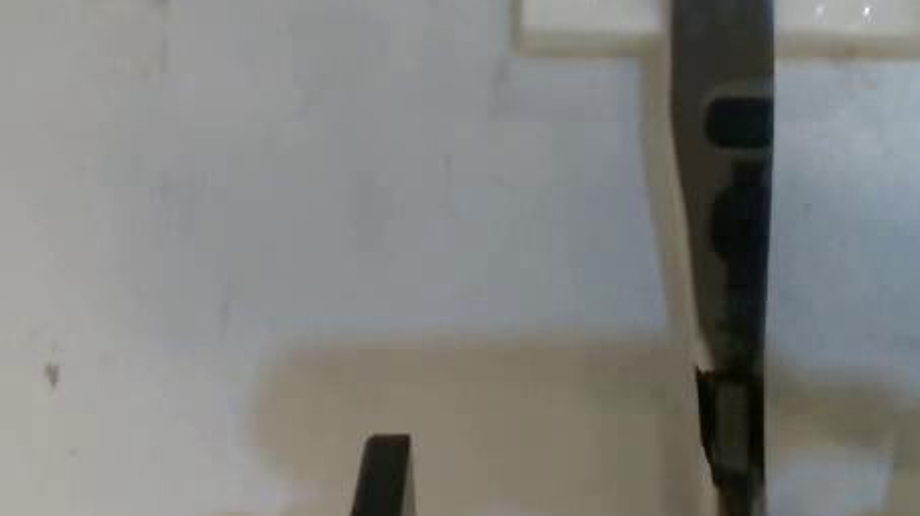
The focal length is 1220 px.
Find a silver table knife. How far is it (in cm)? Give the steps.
Position in the image: (724, 19)
Edges: (685, 214), (768, 214)
Size in pixels = 768 - 685 = 83 px
True size ≈ 1.4 cm
Distance from the camera = focal length · true size / size in pixels = 1220 · 1.4 / 83 = 20.6 cm
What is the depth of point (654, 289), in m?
0.222
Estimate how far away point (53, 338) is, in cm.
24.7
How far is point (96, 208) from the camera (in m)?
0.244
